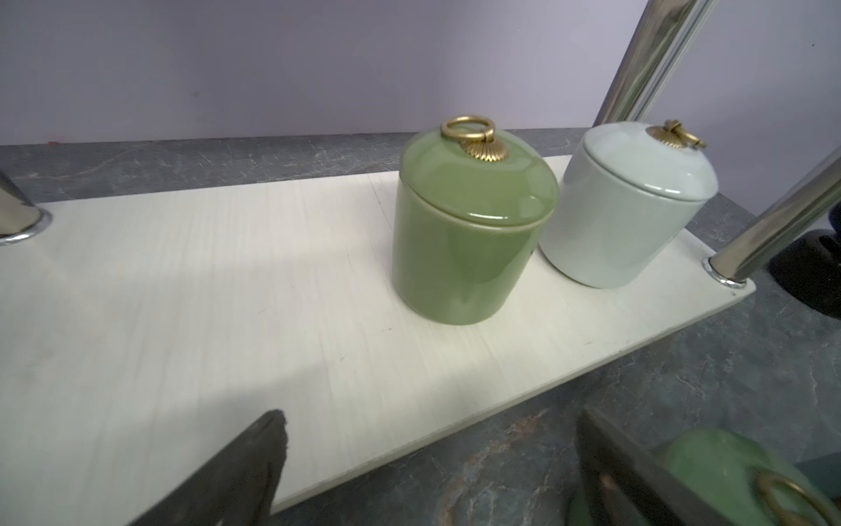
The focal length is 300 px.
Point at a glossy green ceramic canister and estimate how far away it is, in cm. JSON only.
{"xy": [477, 187], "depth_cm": 12.0}
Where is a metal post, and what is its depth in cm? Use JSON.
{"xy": [757, 236], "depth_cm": 21.1}
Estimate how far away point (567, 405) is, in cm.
21.5
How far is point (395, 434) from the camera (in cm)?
12.9
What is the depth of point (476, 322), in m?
0.166
